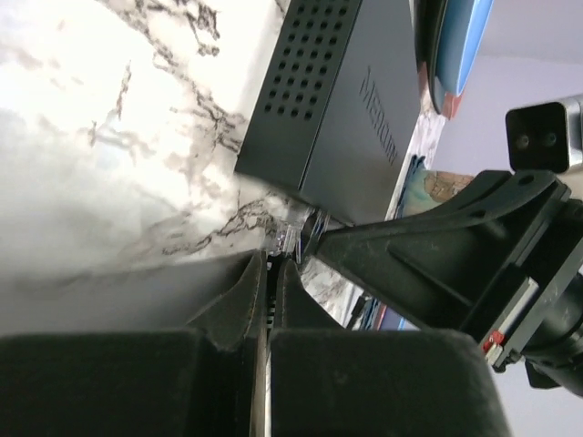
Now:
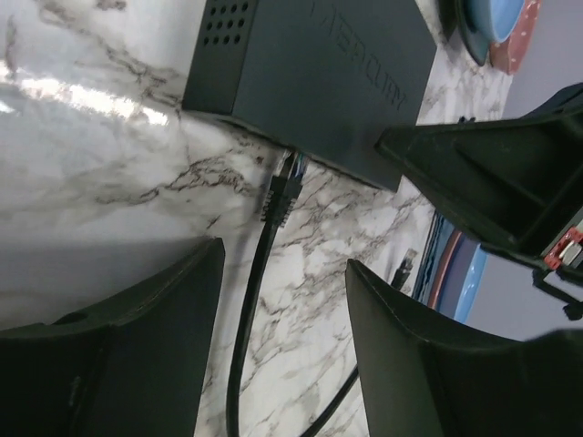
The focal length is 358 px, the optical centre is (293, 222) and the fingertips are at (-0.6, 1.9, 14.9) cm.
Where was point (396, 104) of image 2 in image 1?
[391, 161]
